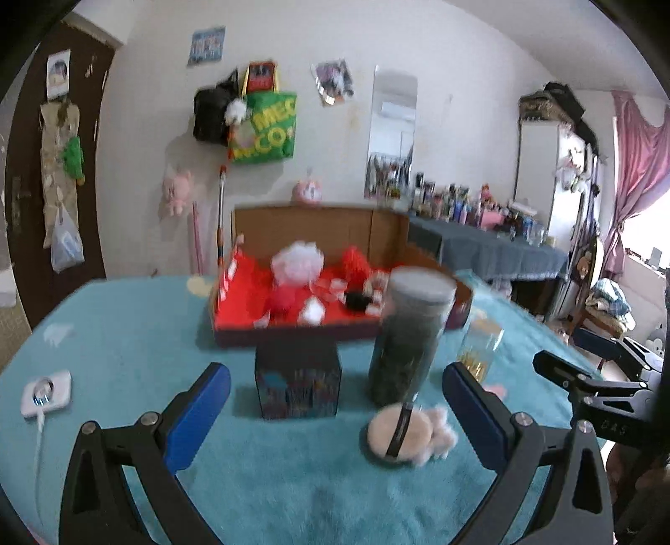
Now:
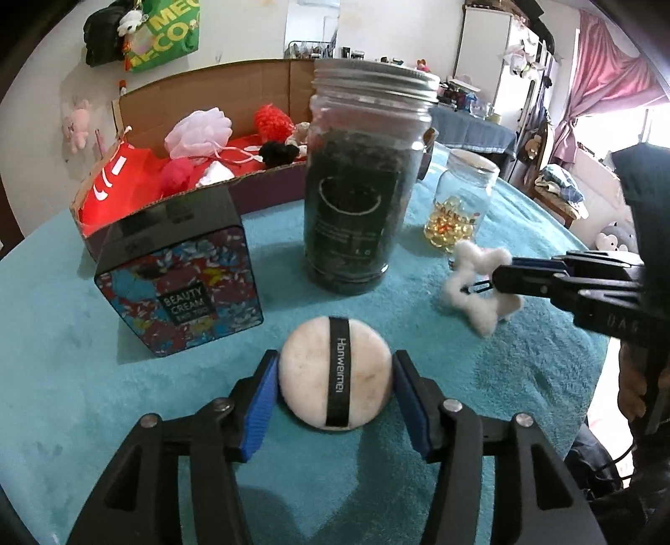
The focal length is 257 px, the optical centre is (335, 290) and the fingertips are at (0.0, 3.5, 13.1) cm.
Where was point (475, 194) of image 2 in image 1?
[485, 350]
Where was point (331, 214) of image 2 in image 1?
[386, 366]
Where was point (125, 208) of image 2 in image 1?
[243, 314]
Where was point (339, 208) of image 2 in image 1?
[391, 364]
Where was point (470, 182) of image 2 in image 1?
[481, 342]
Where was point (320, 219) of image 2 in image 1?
[380, 367]
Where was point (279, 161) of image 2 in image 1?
[357, 307]
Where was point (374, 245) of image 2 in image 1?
[407, 386]
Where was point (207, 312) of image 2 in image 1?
[307, 403]
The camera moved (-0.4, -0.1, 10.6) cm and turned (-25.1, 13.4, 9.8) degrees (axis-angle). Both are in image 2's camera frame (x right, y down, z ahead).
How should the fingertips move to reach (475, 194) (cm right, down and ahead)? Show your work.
In image 1: (485, 350)
Lens distortion: large, but it has little effect on this depth
Without the rotation = (485, 350) rotated by (25.1, -13.4, -9.8) degrees = (412, 216)
Parallax in x = 412 - 475 = -63 px
Pixels from centre = 412 - 335 = 77 px
Depth = (focal length * move right - pixels from centre * move ahead) / parallax = (257 * (-0.4) - 77 * 10.6) / (-63) = (-102.8 - 816.2) / (-63) = -919 / (-63) = 14.6 cm
Right of the camera ~ 9.5 cm
Down from the camera ~ -6.5 cm
From the fingertips = (right, down, depth) - fingertips = (9.5, -6.5, 14.6) - (0.0, 3.5, 13.1) = (9.5, -10.0, 1.5) cm
If I closed now, would that point be between the fingertips? no
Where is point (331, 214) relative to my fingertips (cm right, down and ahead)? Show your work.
In image 1: (386, 366)
Lens distortion: too large to triangulate
Depth by eye ~ 11.8 cm
Right of the camera = (x - centre x) * depth / focal length = (331 - 335) * 11.8 / 257 = -0.2 cm
Down from the camera = (y - centre y) * depth / focal length = (214 - 290) * 11.8 / 257 = -3.5 cm
From the fingertips = (right, down, depth) - fingertips = (-0.2, -3.5, 11.8) - (0.0, 3.5, 13.1) = (-0.2, -7.0, -1.3) cm
If I closed now, would that point be between the fingertips? no
